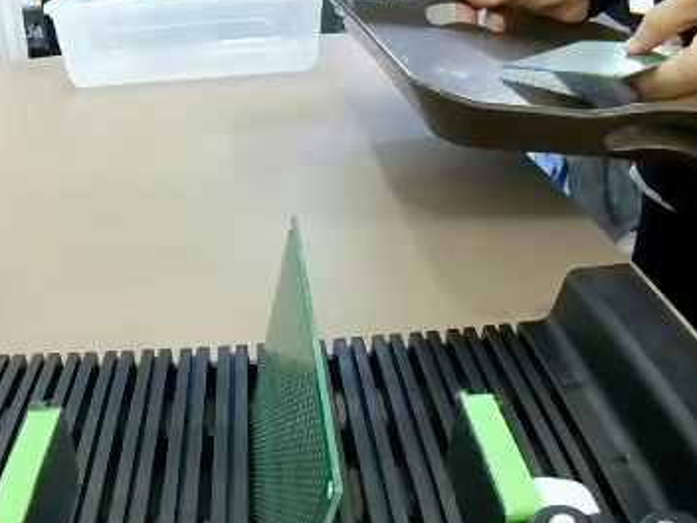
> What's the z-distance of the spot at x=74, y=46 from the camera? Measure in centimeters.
73.2 centimeters
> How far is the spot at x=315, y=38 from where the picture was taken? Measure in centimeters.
78.0 centimeters
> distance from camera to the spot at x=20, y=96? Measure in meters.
0.741 meters
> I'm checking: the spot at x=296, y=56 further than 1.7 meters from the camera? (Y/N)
N
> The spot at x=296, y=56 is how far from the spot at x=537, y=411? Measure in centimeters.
61.3 centimeters
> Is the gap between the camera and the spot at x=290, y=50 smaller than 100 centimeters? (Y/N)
Y
